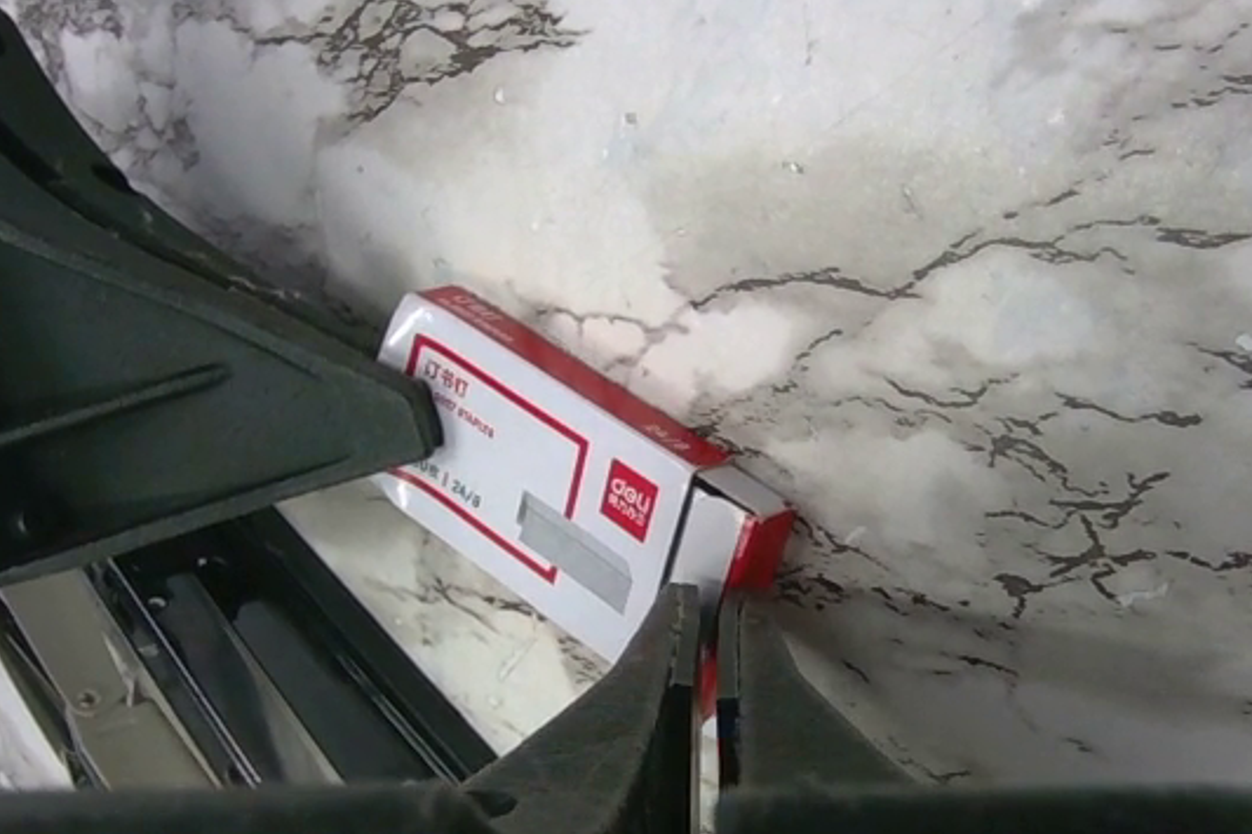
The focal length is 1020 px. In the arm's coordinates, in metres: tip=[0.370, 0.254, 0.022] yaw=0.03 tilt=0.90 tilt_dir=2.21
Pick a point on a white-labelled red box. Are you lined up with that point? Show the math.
White-labelled red box: at (576, 492)
Where the gripper would land, going straight down: (763, 594)
Offset right in the image ≈ -0.029 m
Offset up in the image ≈ 0.015 m
Image right, in the arm's axes = (cos(yaw), sin(yaw)) = (cos(0.03), sin(0.03)) = (1.000, 0.030)
Image up, in the arm's axes = (-sin(yaw), cos(yaw)) = (-0.030, 1.000)
Move = offset right · image right + offset up · image up = -0.029 · (1.000, 0.030) + 0.015 · (-0.030, 1.000) = (-0.029, 0.014) m
Goal = tip + move = (0.370, 0.254) + (-0.029, 0.014) = (0.341, 0.268) m
Distance to move = √((-0.029)² + 0.014²) = 0.032 m
Lined up (within 0.02 m)? 0.032 ≥ 0.02, so no
